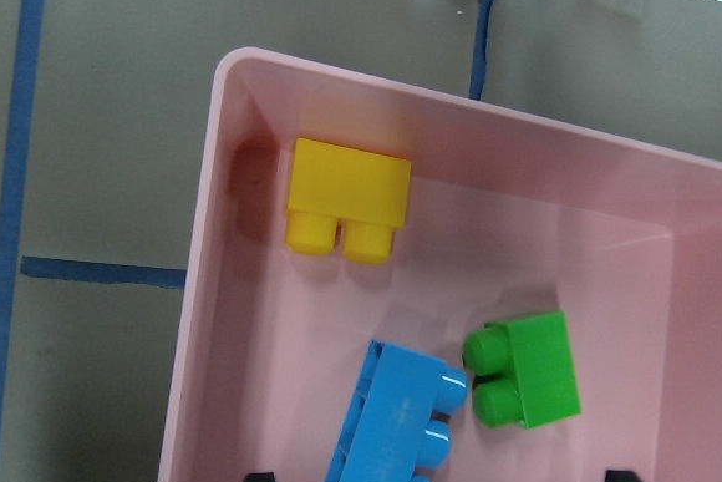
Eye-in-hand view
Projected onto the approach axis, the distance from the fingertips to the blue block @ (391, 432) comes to 0.147 meters.
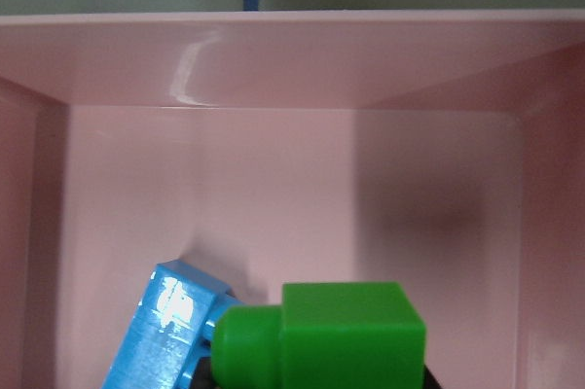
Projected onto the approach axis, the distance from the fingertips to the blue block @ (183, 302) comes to 0.084 meters.
